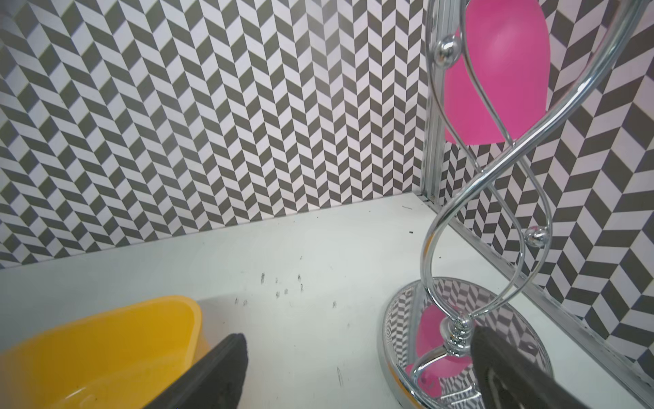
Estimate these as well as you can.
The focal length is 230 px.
depth of the surface at (382, 165)
In cm, please.
approx. 46.2 centimetres
Roughly how far is the surface at (409, 182) from the surface at (289, 150) in the actual scene? In cm, please.
approx. 26.0 centimetres
Camera distance of the surface at (202, 73)? In cm, please.
approx. 33.6 centimetres
